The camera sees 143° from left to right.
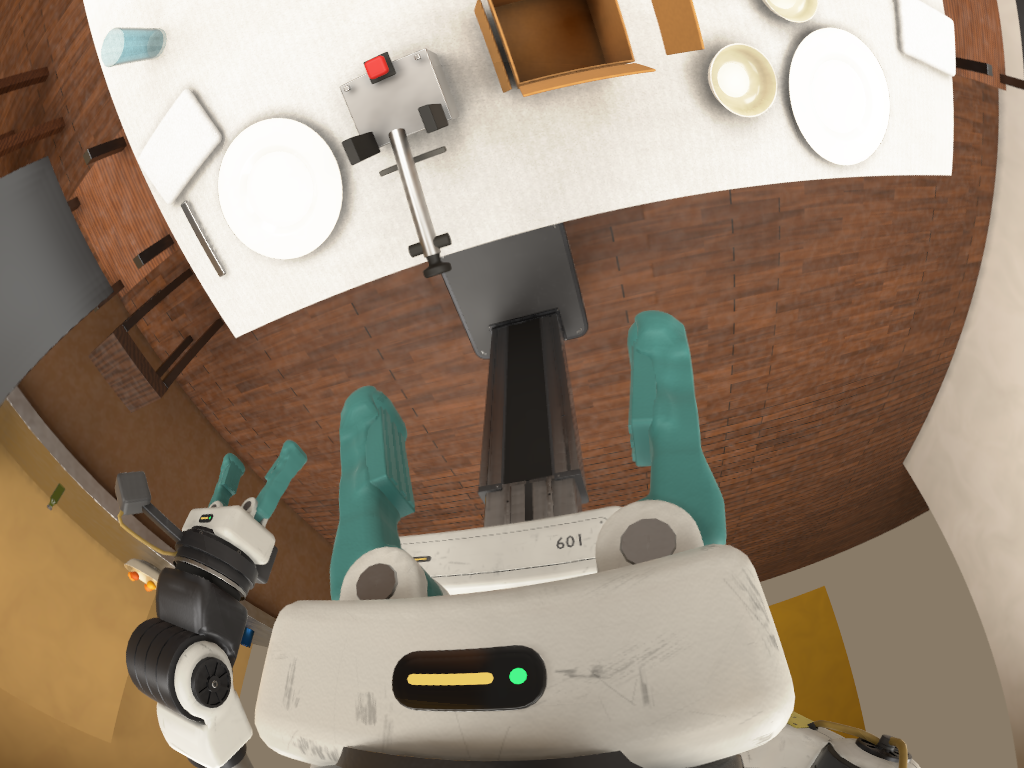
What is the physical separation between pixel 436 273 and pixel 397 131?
0.625 ft

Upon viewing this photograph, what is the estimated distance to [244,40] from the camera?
0.395 metres

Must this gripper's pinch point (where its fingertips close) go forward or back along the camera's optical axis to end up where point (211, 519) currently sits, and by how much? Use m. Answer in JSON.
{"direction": "forward", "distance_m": 0.112}

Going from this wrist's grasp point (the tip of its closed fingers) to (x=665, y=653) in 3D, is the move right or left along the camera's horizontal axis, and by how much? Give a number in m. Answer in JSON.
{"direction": "right", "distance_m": 0.017}

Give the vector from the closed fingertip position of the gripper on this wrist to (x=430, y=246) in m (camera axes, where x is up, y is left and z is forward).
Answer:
(0.164, 0.097, 0.347)

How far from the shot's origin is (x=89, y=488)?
1101mm

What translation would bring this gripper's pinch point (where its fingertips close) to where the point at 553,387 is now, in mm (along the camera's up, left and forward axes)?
(-11, -105, 901)

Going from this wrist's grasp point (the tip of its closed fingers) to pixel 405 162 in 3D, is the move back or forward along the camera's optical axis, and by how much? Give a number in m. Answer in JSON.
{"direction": "forward", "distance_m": 0.313}

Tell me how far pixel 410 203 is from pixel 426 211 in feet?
0.074

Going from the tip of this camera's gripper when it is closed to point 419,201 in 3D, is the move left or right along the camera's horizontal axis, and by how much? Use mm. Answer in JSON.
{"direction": "left", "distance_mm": 111}

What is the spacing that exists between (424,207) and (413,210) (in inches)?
0.55

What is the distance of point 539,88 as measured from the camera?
0.340 metres

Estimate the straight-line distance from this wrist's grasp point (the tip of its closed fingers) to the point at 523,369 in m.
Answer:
0.996

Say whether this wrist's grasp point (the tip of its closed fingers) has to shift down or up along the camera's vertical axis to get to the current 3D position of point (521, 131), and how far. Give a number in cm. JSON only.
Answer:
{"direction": "up", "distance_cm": 37.9}

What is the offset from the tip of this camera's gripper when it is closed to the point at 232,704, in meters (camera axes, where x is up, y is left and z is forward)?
(-0.225, 0.193, 0.051)

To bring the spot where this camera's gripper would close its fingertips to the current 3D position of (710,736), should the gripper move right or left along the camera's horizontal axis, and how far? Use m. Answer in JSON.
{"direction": "right", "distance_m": 0.021}

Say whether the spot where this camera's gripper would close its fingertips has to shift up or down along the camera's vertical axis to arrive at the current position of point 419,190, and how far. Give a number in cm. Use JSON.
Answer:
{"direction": "up", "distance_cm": 23.3}

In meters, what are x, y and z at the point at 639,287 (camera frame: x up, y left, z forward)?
(0.374, -0.495, 1.508)

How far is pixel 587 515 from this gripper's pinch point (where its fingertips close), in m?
0.363

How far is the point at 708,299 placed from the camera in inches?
60.09
